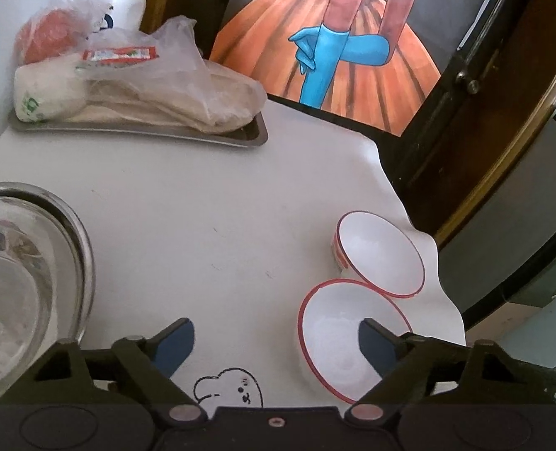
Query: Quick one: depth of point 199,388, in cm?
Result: 15.5 cm from the camera.
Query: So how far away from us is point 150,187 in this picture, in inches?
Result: Depth: 9.9 in.
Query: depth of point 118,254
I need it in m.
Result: 0.195 m, roughly.
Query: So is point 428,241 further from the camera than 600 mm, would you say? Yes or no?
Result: No.
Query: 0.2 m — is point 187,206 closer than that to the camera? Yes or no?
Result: No.
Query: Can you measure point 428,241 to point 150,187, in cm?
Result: That's roughly 30.0 cm.
